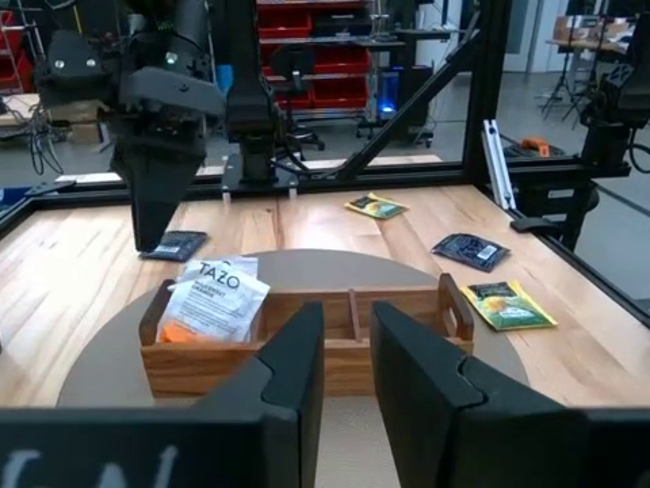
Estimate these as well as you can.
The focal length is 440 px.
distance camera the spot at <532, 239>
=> ~57.1 centimetres.
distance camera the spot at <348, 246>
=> ~56.1 centimetres.
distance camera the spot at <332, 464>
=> ~28.3 centimetres.
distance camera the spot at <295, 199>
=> ~70.6 centimetres.
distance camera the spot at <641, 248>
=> ~229.8 centimetres.
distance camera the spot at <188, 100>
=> ~25.7 centimetres.
